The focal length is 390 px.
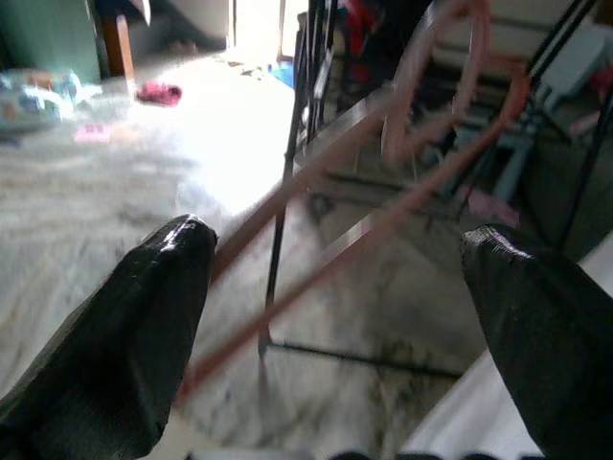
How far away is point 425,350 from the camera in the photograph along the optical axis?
93.0 cm

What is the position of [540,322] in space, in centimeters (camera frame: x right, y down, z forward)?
(4.2, 1.7, 6.9)

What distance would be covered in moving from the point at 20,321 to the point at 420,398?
0.909 meters

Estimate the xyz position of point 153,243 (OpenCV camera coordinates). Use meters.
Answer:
(-0.032, 0.004, 0.081)

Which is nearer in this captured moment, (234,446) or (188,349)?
(188,349)

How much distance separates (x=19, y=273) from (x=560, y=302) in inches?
46.71

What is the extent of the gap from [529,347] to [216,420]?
803mm

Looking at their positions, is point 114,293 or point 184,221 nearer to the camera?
point 114,293

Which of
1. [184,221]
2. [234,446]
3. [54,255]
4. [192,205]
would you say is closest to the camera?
[184,221]

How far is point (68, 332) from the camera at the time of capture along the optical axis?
61mm

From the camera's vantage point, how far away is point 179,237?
8.3 centimetres

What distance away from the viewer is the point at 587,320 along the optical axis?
0.061 m

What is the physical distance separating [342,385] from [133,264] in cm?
84.8

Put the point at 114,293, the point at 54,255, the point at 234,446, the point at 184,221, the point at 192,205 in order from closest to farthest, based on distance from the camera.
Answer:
the point at 114,293 < the point at 184,221 < the point at 234,446 < the point at 54,255 < the point at 192,205

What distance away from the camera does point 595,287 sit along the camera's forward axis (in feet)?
0.218

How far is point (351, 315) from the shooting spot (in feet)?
3.213

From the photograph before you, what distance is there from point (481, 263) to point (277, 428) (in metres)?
0.782

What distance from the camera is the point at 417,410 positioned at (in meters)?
0.822

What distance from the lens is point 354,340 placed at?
92.5 centimetres

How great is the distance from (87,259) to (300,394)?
26.13 inches

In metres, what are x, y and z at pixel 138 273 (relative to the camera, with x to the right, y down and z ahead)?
(-0.030, 0.009, 0.069)

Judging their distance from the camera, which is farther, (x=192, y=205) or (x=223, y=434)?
(x=192, y=205)

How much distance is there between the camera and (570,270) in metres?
0.071
